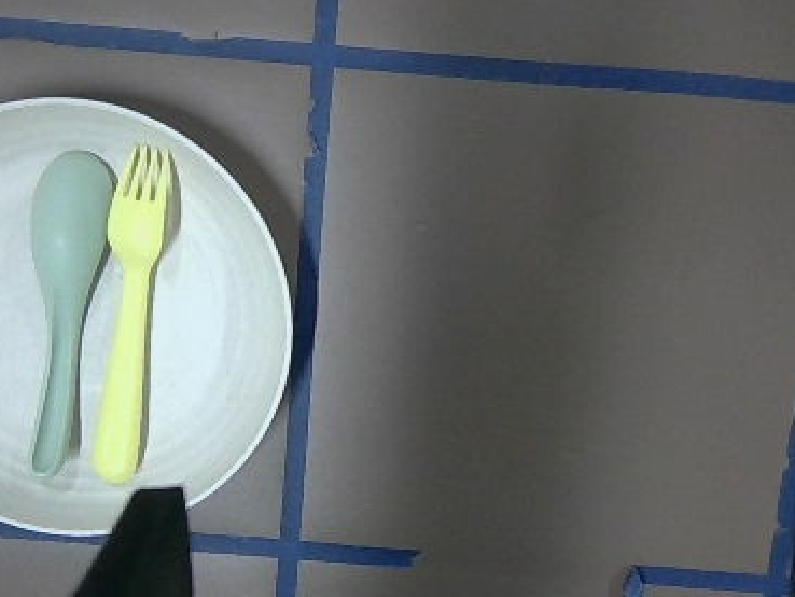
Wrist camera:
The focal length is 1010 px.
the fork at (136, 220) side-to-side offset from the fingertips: left: 14.1 cm
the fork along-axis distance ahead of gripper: 28.7 cm
